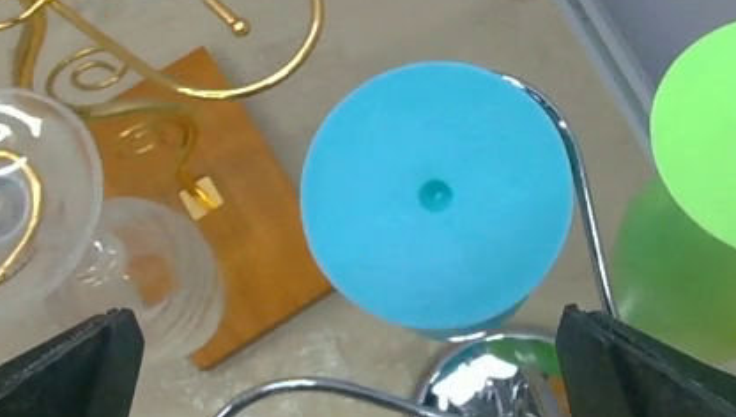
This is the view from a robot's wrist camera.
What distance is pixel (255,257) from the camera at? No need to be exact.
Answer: roughly 54 cm
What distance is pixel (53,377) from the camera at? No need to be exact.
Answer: roughly 11 cm
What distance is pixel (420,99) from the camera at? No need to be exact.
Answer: roughly 22 cm
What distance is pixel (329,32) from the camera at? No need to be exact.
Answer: roughly 60 cm
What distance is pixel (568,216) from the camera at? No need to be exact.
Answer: roughly 21 cm
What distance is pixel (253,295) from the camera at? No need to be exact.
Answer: roughly 53 cm
